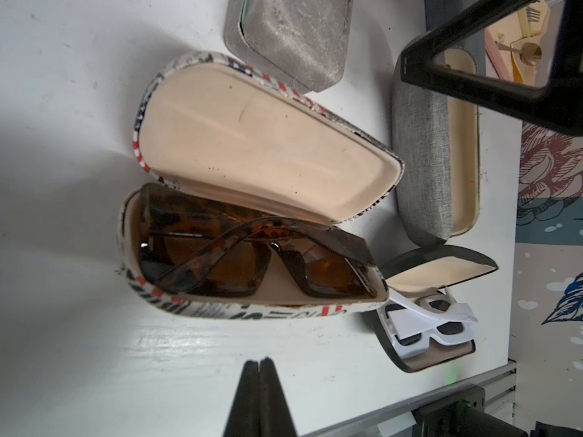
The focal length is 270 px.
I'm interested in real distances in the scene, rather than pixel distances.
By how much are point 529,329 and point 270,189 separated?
67.5cm

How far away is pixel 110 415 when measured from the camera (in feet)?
0.370

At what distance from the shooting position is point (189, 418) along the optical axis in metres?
0.138

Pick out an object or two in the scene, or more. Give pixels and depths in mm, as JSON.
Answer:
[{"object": "lid", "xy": [264, 145], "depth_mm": 128}]

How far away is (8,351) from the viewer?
0.089m

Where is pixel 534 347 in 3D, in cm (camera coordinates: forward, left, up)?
(58.7, -45.2, -22.9)

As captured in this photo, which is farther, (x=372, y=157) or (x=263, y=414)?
(x=372, y=157)

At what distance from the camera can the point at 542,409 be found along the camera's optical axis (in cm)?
56.6

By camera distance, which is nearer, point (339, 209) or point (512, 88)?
point (512, 88)

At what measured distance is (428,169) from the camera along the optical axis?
0.226m

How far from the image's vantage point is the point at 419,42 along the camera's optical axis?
129 mm

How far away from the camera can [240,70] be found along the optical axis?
0.096m

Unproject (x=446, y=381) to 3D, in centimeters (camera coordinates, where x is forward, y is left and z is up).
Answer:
(36.9, -18.7, -18.8)

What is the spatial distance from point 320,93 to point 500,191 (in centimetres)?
45.5

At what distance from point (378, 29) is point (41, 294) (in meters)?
0.296

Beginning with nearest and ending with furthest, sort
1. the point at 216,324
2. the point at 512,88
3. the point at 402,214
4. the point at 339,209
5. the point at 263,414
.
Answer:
the point at 263,414, the point at 512,88, the point at 216,324, the point at 339,209, the point at 402,214

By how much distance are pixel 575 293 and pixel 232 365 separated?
675mm

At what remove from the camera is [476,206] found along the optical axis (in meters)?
0.278
